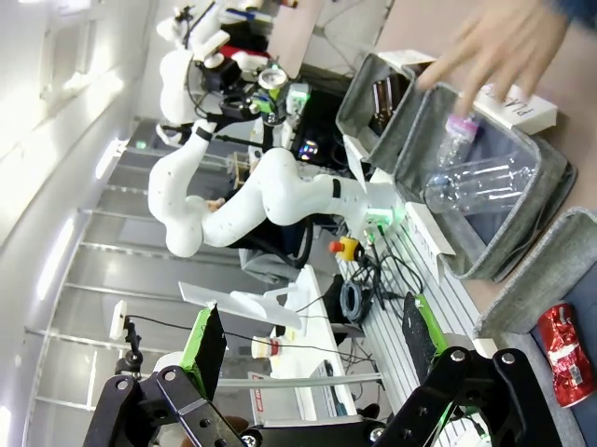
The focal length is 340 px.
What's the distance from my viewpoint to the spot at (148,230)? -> 3.69 m
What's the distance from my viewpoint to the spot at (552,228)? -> 0.30 m
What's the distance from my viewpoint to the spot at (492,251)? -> 0.40 m
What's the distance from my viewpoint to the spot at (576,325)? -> 0.32 m
